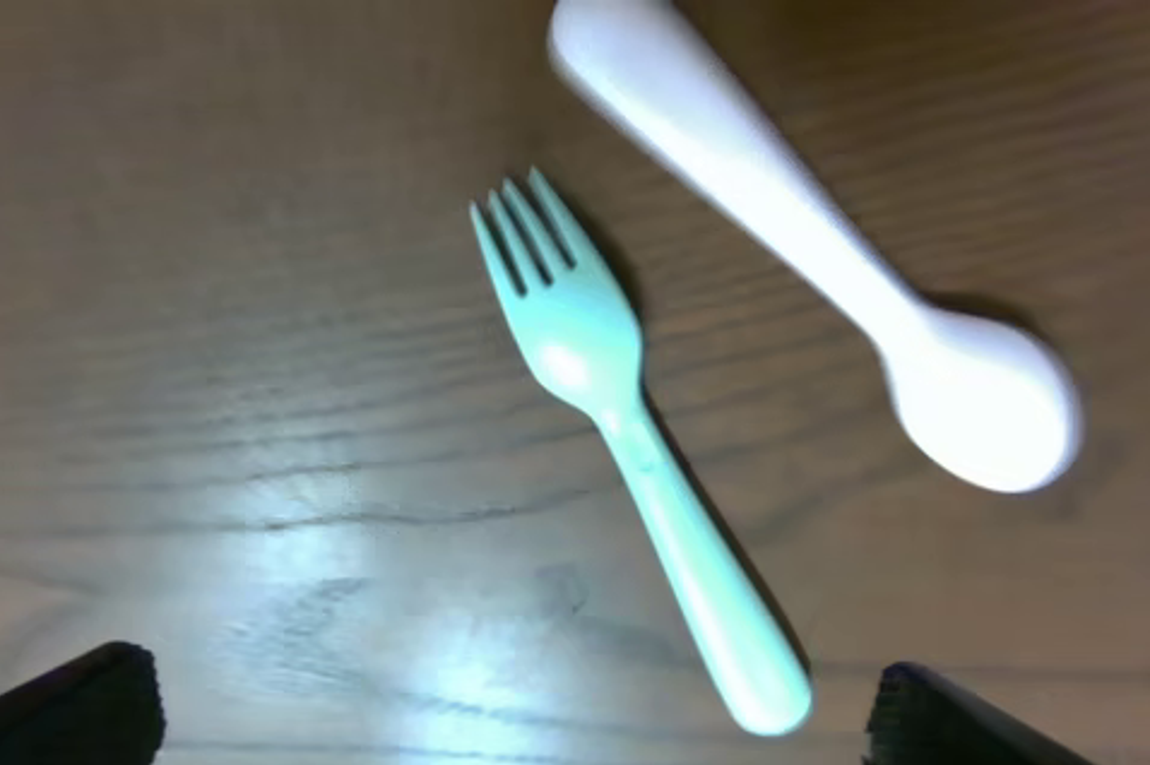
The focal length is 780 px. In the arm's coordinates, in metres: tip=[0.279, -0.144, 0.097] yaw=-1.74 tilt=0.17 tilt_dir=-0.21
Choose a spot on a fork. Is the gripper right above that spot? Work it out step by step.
Fork: at (571, 316)
Going straight down, the gripper lands at: (507, 463)
Gap right in the image ≈ 0.014 m
Gap up in the image ≈ 0.039 m
Image right, in the arm's axes = (cos(yaw), sin(yaw)) = (cos(-1.74), sin(-1.74)) = (-0.168, -0.986)
Image up, in the arm's axes = (-sin(yaw), cos(yaw)) = (0.986, -0.168)
Move = gap right × image right + gap up × image up = 0.014 × (-0.168, -0.986) + 0.039 × (0.986, -0.168) = (0.036, -0.020) m
Target = tip + move = (0.279, -0.144) + (0.036, -0.020) = (0.315, -0.164) m
Distance to move = √(0.036² + (-0.020)²) = 0.041 m
Lined up (within 0.02 m)? 0.041 ≥ 0.02, so no
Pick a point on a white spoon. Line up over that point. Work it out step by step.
White spoon: at (982, 393)
Going straight down, the gripper lands at: (507, 463)
Gap right in the image ≈ 0.111 m
Gap up in the image ≈ 0.020 m
Image right, in the arm's axes = (cos(yaw), sin(yaw)) = (cos(-1.74), sin(-1.74)) = (-0.168, -0.986)
Image up, in the arm's axes = (-sin(yaw), cos(yaw)) = (0.986, -0.168)
Move = gap right × image right + gap up × image up = 0.111 × (-0.168, -0.986) + 0.020 × (0.986, -0.168) = (0.001, -0.113) m
Target = tip + move = (0.279, -0.144) + (0.001, -0.113) = (0.280, -0.257) m
Distance to move = √(0.001² + (-0.113)²) = 0.113 m
Lined up to begin with (within 0.02 m)? 0.113 ≥ 0.02, so no
